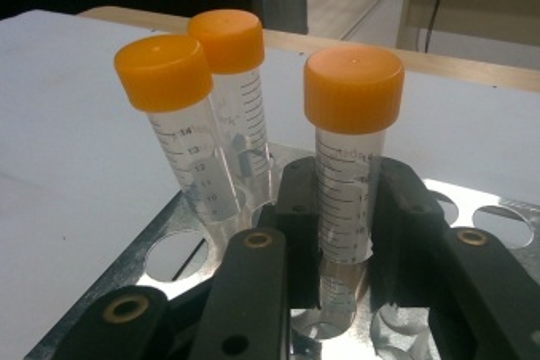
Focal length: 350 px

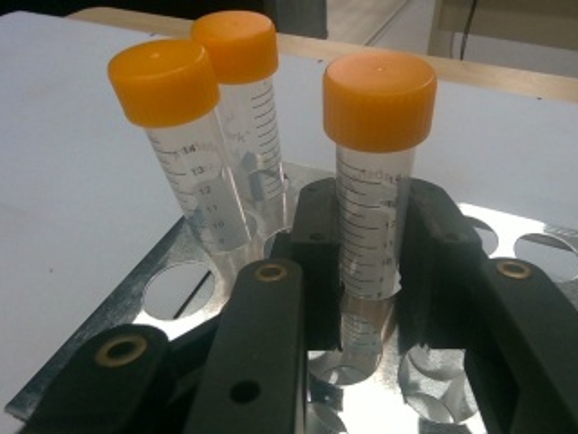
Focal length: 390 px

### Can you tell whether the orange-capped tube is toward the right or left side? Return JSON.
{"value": "right"}

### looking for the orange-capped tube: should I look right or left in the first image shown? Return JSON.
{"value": "right"}

